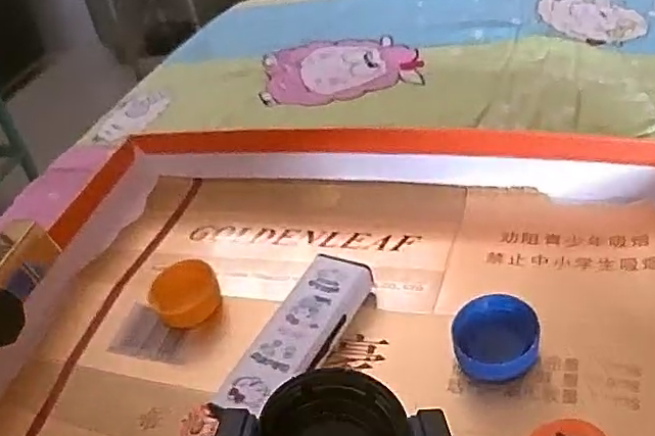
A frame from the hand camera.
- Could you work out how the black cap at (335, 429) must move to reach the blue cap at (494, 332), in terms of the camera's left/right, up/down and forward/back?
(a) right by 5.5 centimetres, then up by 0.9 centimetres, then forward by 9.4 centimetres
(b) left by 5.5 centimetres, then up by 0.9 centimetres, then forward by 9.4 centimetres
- (a)
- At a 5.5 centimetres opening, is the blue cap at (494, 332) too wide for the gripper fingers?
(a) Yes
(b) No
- (b)
